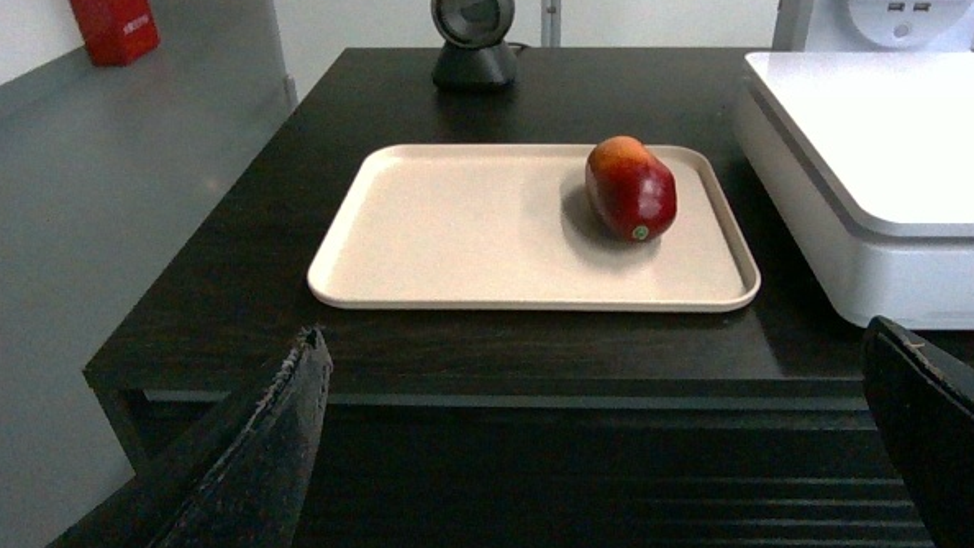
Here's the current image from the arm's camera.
What's the straight-line gap from fingertip to the beige tray at x=440, y=225? About 16.6 inches.
What's the straight-line gap from fingertip to the scale platform at x=896, y=250? About 12.8 inches.
